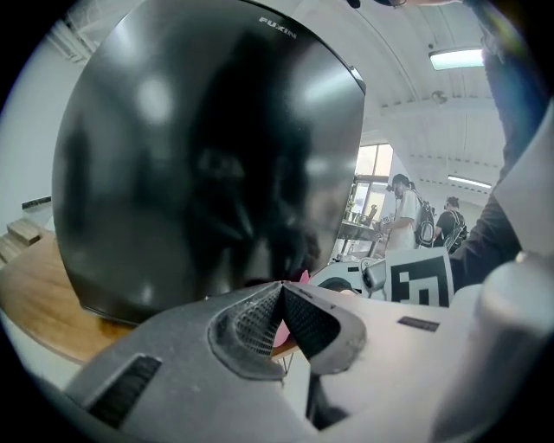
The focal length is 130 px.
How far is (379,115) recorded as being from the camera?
150.4cm

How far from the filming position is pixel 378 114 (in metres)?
1.490

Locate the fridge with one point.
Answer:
(208, 156)
